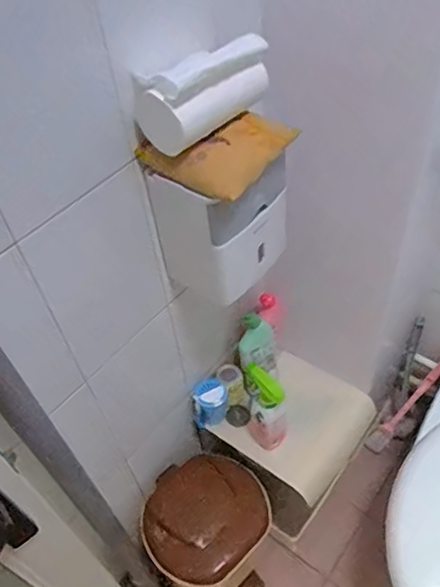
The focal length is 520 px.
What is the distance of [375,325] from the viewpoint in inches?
45.56

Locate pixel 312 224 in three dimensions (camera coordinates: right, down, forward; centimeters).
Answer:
(20.0, -14.9, 113.4)

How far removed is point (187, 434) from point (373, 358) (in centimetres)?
45.2

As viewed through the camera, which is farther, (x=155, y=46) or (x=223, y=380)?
(x=223, y=380)

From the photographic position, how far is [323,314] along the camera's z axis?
3.860ft

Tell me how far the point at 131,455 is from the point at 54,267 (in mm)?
489

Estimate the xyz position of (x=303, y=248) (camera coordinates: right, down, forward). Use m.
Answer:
(0.185, -0.099, 1.156)

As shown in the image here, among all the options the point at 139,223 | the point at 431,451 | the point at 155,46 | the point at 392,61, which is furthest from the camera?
the point at 431,451

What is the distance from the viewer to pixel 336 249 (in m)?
1.146

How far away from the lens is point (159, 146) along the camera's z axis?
0.684 m

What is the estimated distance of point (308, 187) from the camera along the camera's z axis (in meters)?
1.095

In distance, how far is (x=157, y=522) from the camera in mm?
1091

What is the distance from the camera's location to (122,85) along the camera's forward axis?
0.674 m

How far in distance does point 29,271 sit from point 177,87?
30.6 centimetres

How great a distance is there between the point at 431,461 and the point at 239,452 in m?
0.409

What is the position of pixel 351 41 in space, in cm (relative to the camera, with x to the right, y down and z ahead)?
(23.1, -44.3, 93.4)

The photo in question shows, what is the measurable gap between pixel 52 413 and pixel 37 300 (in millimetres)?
187

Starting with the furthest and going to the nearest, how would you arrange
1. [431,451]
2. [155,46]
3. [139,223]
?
[431,451], [139,223], [155,46]

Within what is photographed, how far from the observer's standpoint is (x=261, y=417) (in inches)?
41.83

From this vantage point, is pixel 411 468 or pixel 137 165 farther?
pixel 411 468

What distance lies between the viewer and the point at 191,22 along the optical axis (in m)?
0.776

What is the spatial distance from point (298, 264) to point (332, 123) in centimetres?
30.6
